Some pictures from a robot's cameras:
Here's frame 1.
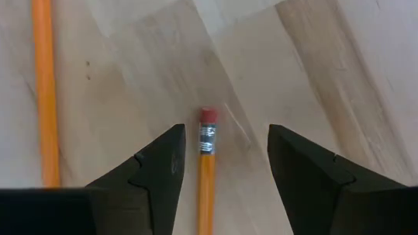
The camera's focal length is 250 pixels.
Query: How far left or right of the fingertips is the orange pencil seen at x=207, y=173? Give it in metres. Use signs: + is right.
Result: -0.010
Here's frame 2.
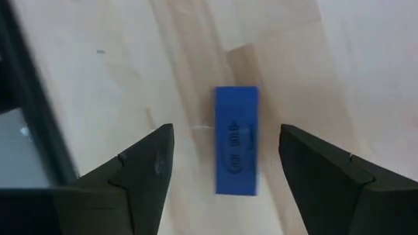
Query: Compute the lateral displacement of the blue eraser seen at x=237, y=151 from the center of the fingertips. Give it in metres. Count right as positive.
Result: +0.002
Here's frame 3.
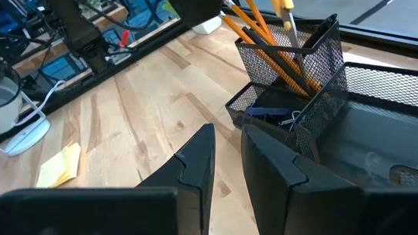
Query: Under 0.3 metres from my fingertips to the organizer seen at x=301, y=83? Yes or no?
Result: yes
